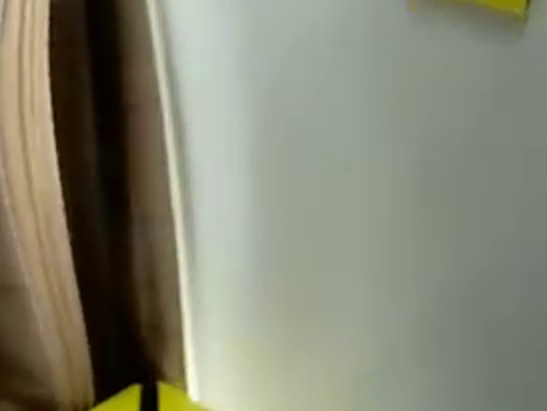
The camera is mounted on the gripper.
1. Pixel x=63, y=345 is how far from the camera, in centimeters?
approx. 9.7 centimeters
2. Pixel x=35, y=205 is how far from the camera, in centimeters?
approx. 9.3 centimeters
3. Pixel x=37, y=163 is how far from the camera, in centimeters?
approx. 9.3 centimeters
